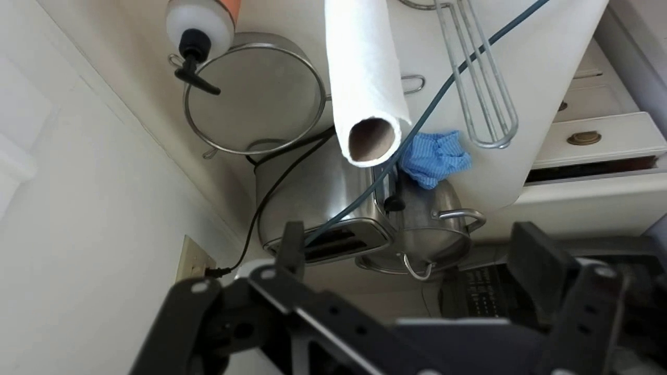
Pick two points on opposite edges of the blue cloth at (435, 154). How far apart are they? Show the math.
True span: about 10.9 cm
Opposite edges: (405, 171), (459, 142)
Apparent span = sqrt((459 - 405)^2 + (171 - 142)^2) = 61 px
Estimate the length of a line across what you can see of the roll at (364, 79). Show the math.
True span: about 5.4 cm
Opposite edges: (331, 87), (400, 72)
Apparent span = sqrt((400 - 331)^2 + (87 - 72)^2) = 71 px
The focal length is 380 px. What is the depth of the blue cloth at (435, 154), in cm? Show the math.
Depth = focal length * true span / apparent span = 380 * 10.9 / 61 = 67.9 cm
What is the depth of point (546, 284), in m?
0.13
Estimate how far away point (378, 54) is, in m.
0.29
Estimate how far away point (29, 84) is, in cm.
37.1
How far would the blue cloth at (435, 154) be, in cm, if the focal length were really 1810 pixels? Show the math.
Depth = focal length * true span / apparent span = 1810 * 10.9 / 61 = 323.4 cm
